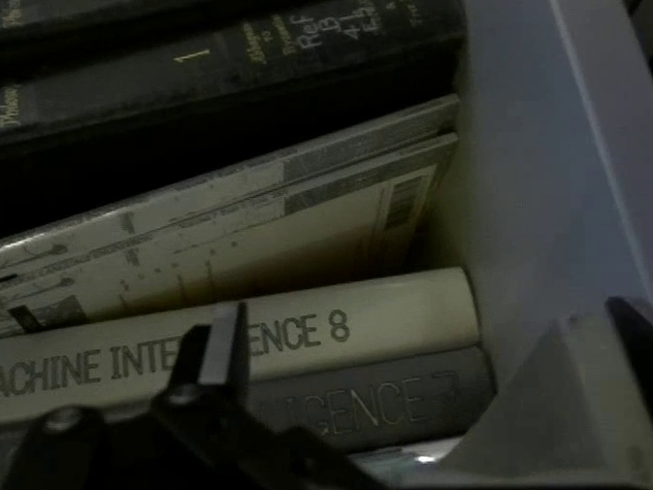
**Order the spot at pixel (407, 351) and the spot at pixel (647, 321) by distance to the camera: which is closest? Tell me briefly.**
The spot at pixel (647, 321) is closer to the camera.

**Is the spot at pixel (39, 280) more in the foreground than the spot at pixel (253, 264)? Reply YES or NO.**
YES

**From this vantage point, how far off is the spot at pixel (424, 123)? Tell me briefly.**
That's 327 millimeters.

**how far away is the spot at pixel (39, 280) from the spot at pixel (299, 47)
Tell me briefly.**
Around 153 millimeters, point to point.

**How far is the spot at pixel (220, 76) from where the picture was taken? Tell me briefly.**
Around 287 millimeters.

**Work out how far the spot at pixel (299, 47) is from the camera's viewpoint. Tell me briefly.**
296 millimeters.

